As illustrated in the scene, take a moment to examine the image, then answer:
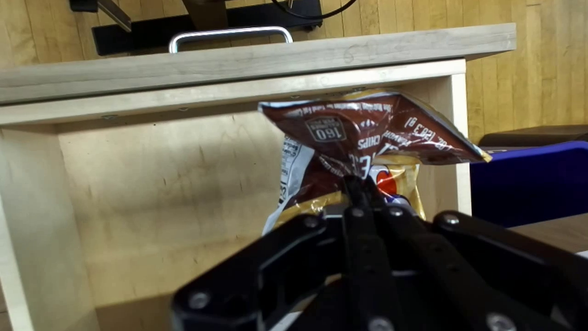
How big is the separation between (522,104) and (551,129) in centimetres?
14.8

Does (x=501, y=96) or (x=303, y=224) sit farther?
(x=501, y=96)

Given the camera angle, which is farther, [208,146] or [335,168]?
[208,146]

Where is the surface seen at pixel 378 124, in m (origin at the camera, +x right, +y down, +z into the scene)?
(0.037, -0.018, 0.151)

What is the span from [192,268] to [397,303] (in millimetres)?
317

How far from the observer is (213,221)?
13.88 inches

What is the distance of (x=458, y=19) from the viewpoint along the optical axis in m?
1.02

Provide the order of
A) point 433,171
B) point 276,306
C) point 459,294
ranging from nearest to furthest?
point 459,294, point 276,306, point 433,171

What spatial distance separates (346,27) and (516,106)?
61.2 centimetres

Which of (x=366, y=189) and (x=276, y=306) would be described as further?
(x=366, y=189)

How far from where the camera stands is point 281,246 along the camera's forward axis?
0.11m

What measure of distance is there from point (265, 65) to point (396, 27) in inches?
34.82

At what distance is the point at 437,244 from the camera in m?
0.10

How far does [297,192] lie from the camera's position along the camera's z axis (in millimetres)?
165

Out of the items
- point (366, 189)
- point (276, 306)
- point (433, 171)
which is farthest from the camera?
point (433, 171)

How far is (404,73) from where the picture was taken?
0.27 meters

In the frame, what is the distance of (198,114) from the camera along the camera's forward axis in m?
0.33

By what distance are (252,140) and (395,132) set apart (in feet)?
0.69

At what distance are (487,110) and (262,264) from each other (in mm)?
1171

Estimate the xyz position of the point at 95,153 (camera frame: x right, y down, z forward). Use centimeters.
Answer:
(-19.3, -1.2, 32.4)

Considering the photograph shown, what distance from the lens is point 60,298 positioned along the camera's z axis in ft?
0.95

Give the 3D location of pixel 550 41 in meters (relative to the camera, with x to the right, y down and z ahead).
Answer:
(0.806, -0.393, 1.072)

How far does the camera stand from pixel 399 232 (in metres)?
0.12
